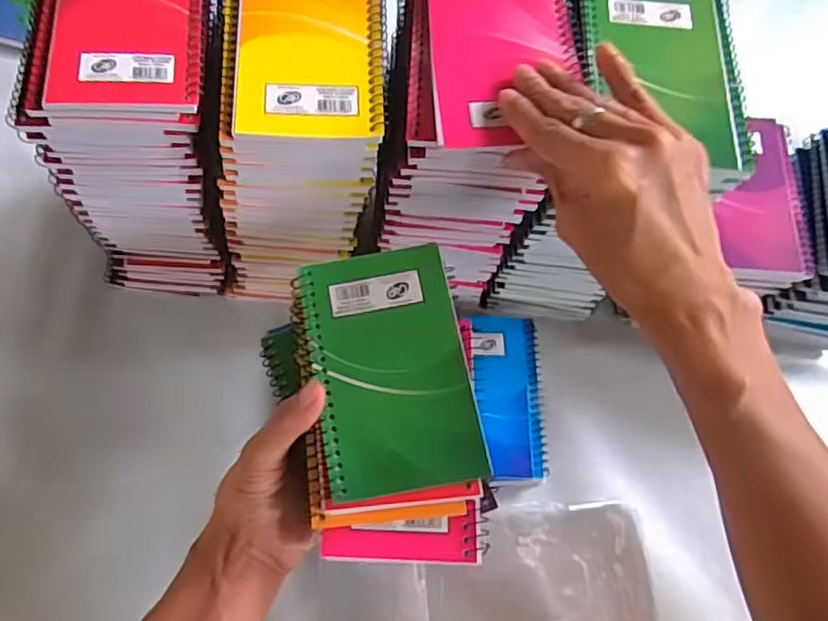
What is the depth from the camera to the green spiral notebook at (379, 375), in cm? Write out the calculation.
Edge pixels: (358, 256), (407, 494)
Real size across the line of sight ~ 13.0 cm
Size in the image = sqrt((407 - 358)**2 + (494 - 256)**2) = 243 px
Focal length ~ 610 px
Depth = focal length * real size / size in the image = 610 * 13.0 / 243 = 32.6 cm
